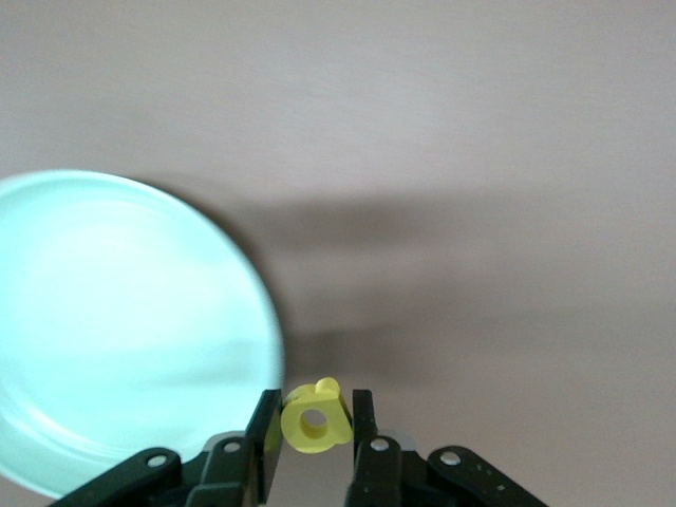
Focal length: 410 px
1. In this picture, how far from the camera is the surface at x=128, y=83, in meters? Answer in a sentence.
It's 0.21 m away.
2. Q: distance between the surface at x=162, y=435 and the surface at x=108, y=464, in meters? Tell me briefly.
About 0.04 m.
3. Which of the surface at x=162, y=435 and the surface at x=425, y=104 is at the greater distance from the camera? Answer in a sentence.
It's the surface at x=162, y=435.
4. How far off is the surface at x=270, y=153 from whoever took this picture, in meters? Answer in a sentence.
It's roughly 0.22 m from the lens.
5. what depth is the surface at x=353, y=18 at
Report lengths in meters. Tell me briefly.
About 0.21 m.
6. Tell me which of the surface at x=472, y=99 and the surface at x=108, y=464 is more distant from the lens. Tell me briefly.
the surface at x=108, y=464
